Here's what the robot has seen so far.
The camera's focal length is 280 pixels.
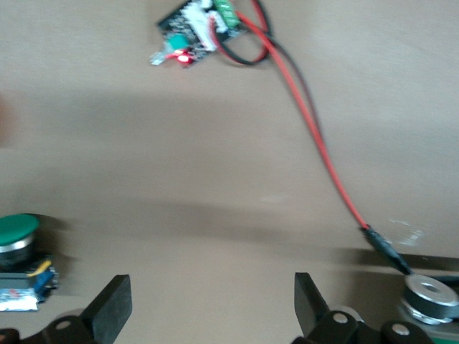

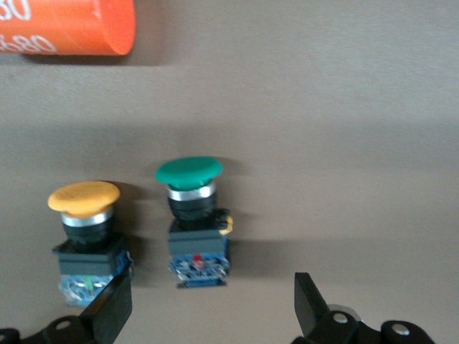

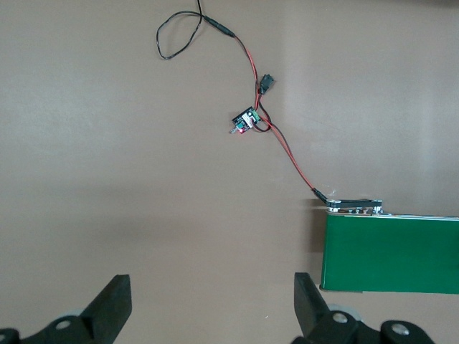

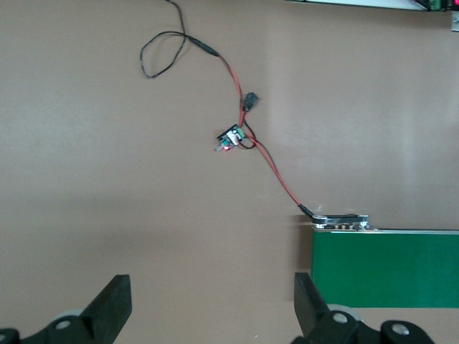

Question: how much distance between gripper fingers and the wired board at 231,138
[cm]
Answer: 42.2 centimetres

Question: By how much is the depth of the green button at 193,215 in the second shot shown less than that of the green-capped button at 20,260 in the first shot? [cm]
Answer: 6.4 centimetres

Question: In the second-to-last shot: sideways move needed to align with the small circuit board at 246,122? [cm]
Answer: right: 3.9 centimetres

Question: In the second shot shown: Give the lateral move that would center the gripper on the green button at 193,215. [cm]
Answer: left: 1.2 centimetres

